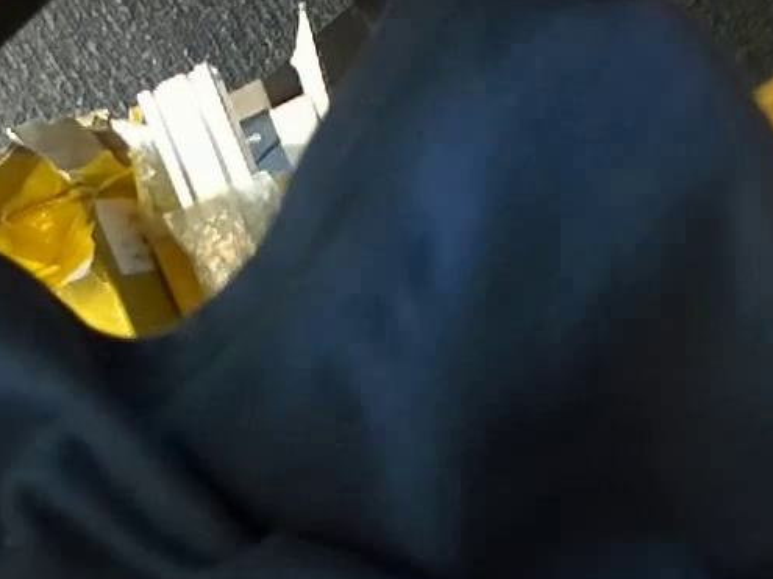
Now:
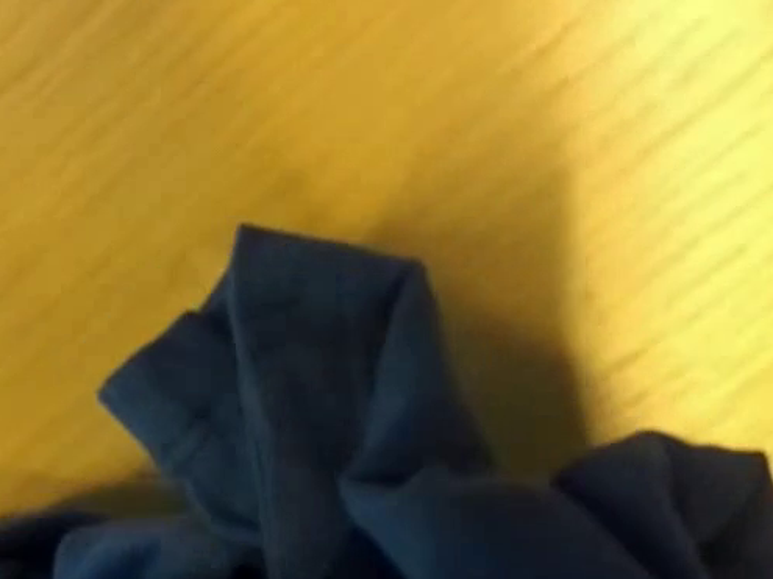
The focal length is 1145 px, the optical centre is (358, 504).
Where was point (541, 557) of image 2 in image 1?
moved
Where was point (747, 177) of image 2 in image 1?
out of view
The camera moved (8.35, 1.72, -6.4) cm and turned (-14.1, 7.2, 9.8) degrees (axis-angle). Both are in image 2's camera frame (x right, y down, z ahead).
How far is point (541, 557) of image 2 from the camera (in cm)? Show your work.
In image 1: it moved, so can't triangulate
Depth by eye ≈ 14.1 cm
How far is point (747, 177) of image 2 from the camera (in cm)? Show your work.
In image 1: out of view, so can't triangulate
Depth by eye ≈ 21.3 cm
